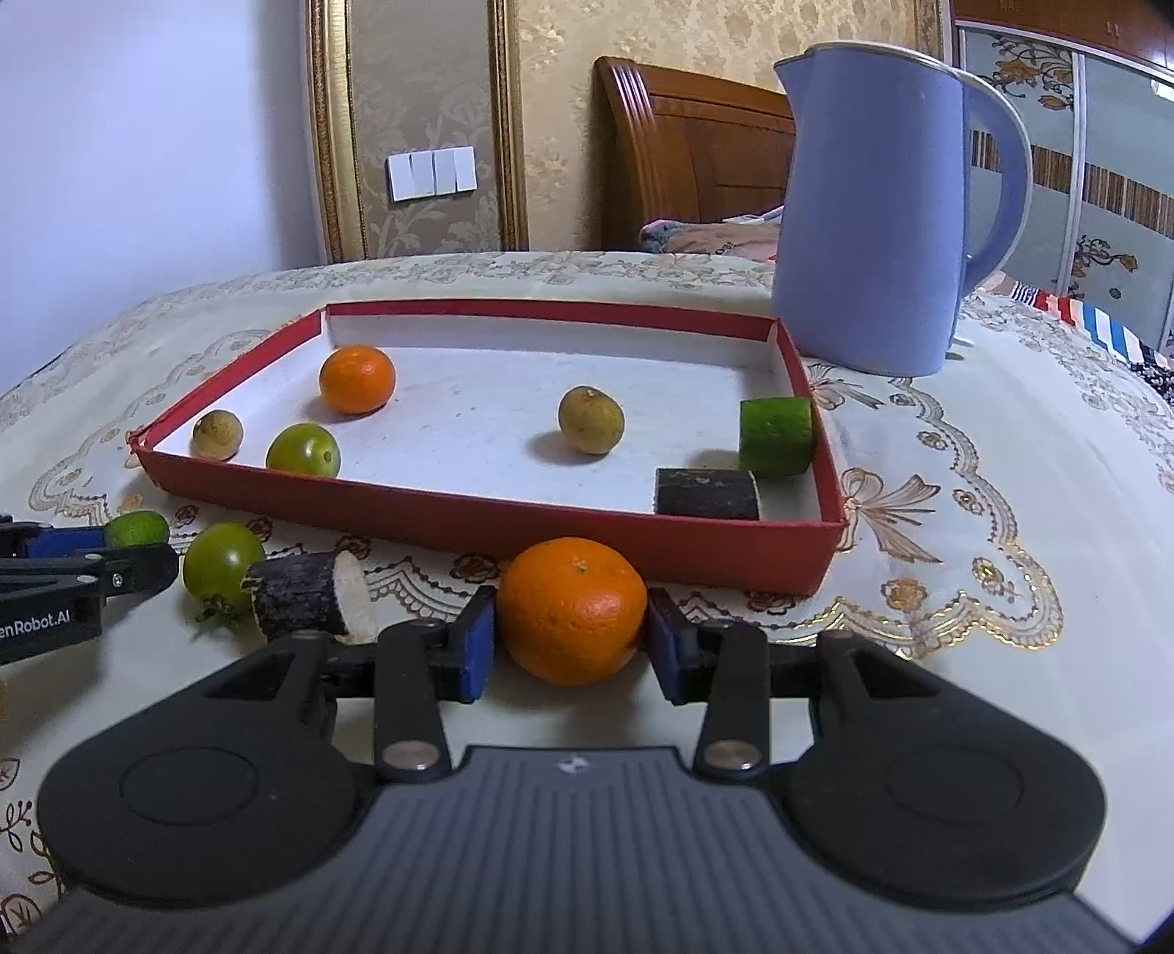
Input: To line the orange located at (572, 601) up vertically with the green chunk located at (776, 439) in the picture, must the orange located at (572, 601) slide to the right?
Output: yes
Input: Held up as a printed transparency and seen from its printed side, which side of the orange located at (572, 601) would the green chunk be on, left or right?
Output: right
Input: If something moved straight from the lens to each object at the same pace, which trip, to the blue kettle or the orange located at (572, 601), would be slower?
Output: the blue kettle
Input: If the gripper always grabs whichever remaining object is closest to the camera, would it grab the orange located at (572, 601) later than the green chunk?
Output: no
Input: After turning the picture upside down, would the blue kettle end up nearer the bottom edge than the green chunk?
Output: yes
